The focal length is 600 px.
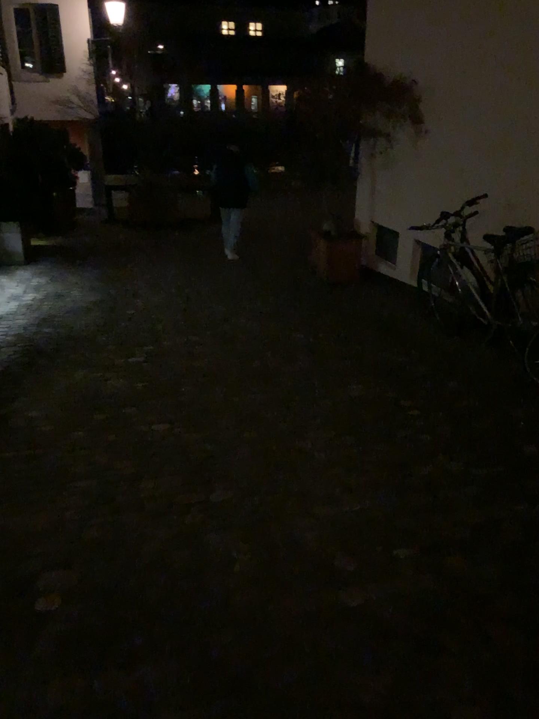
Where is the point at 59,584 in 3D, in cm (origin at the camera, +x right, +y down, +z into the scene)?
(-70, 78, 200)

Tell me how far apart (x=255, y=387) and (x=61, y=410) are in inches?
46.4

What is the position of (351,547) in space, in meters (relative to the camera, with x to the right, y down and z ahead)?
(0.31, 0.73, 2.23)

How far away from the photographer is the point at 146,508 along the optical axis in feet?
8.05

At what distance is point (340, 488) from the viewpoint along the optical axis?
2.65 metres

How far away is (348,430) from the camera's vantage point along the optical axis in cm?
324

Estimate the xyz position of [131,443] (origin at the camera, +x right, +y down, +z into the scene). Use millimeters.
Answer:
(-690, 466, 3018)

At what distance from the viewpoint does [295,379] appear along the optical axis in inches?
157

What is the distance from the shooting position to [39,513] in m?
2.40

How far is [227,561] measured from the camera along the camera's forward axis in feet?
7.00

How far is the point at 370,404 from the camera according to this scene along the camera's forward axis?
360 centimetres

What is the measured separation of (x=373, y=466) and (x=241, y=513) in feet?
2.46

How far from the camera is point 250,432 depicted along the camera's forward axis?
317 cm

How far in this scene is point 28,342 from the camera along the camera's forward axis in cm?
465

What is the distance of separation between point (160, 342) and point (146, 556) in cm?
273
